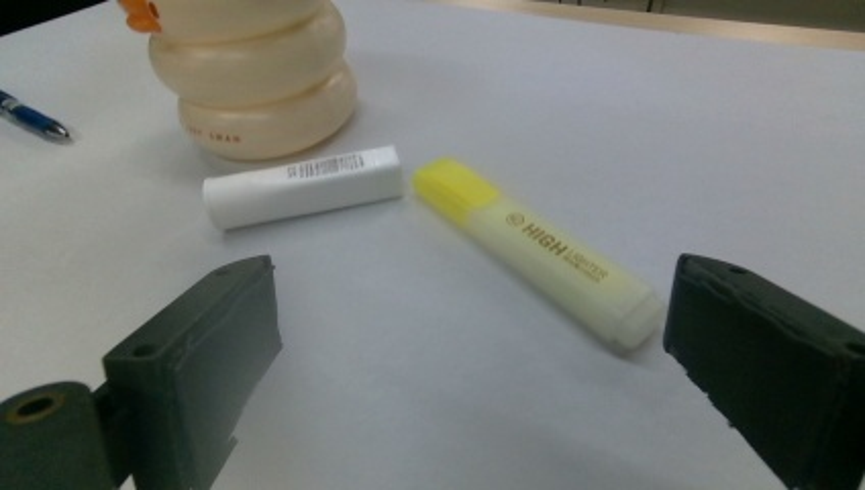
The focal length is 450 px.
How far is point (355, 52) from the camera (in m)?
0.348
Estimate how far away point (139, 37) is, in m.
0.412
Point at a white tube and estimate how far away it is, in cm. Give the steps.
Pixel: (300, 184)
Endpoints: (206, 206), (401, 170)
Size in the image = sqrt((401 - 206)^2 + (206 - 170)^2) = 198 px
Physical size ≈ 8.6 cm
Depth = focal length * physical size / size in the image = 450 * 8.6 / 198 = 19.5 cm
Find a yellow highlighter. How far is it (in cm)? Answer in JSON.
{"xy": [545, 250], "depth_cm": 16.6}
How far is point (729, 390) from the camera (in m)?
0.077
